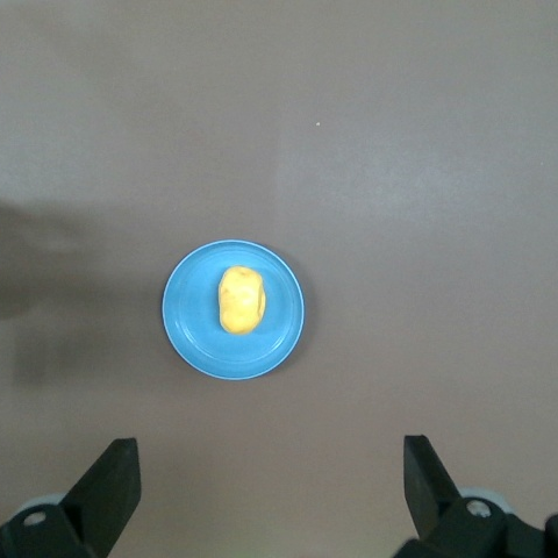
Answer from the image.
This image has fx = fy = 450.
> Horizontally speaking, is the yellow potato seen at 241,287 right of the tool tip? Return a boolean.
false
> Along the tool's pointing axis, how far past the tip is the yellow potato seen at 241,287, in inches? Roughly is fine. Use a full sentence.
The forward distance from the fingertips along the gripper's axis to the yellow potato seen at 241,287 is 17in.
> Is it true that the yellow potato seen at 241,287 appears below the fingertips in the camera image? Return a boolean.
False.
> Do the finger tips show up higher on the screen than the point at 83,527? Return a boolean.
True.
